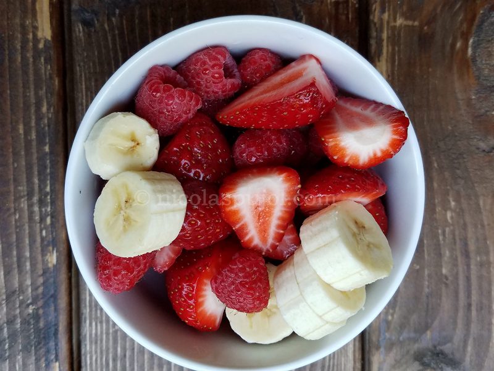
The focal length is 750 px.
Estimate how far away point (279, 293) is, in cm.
26.2
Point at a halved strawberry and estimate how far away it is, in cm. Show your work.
Location: (284, 98)
Endpoints: (220, 121), (330, 81)
Apparent size = √((330 − 220)² + (121 − 81)²) = 117 px
Actual size ≈ 3.9 cm
Depth = focal length × actual size / apparent size = 750 × 3.9 / 117 = 25.0 cm
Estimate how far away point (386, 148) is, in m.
0.25
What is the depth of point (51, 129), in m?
0.28
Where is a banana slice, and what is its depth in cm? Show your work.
Location: (346, 245)
Endpoints: (311, 216), (383, 277)
Apparent size = √((383 − 311)² + (277 − 216)²) = 94 px
Actual size ≈ 3.1 cm
Depth = focal length × actual size / apparent size = 750 × 3.1 / 94 = 24.7 cm
